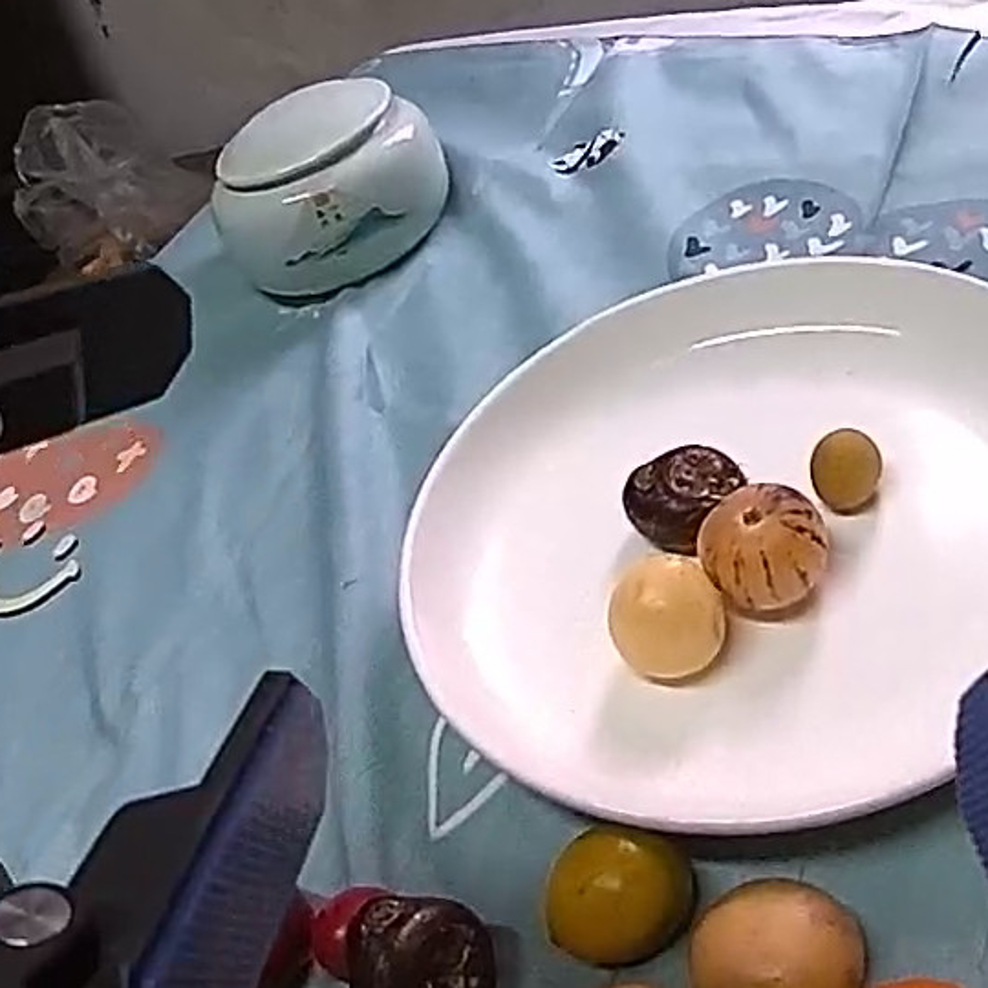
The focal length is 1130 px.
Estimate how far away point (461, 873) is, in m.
0.328
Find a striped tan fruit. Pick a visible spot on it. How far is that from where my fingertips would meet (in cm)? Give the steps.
Where the fingertips would meet: at (657, 710), depth ≈ 12.9 cm
Striped tan fruit: at (763, 551), depth ≈ 34.7 cm
Forward = object depth − fingertip depth = 34.7 − 12.9 = 21.8 cm
Right of the fingertips ≈ 3.5 cm
Down from the fingertips ≈ 1.1 cm
Total distance = √(forward² + right² + down²) = √(21.8² + 3.5² + 1.1²) = 22.1 cm
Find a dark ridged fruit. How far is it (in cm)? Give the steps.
Pixel: (681, 494)
Edges: (644, 536), (713, 446)
Apparent span = √((713 − 644)² + (536 − 446)²) = 113 px
Physical span ≈ 4.0 cm
Distance = focal length × physical span / apparent span = 1130 × 4.0 / 113 = 40.0 cm
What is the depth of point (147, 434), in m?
0.547
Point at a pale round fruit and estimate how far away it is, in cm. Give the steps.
Pixel: (666, 619)
Edges: (668, 555), (668, 685)
Apparent span = 685 − 555 = 130 px
Physical span ≈ 4.1 cm
Distance = focal length × physical span / apparent span = 1130 × 4.1 / 130 = 35.6 cm
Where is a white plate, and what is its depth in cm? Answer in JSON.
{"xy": [955, 377], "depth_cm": 41.7}
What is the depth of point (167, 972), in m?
0.074
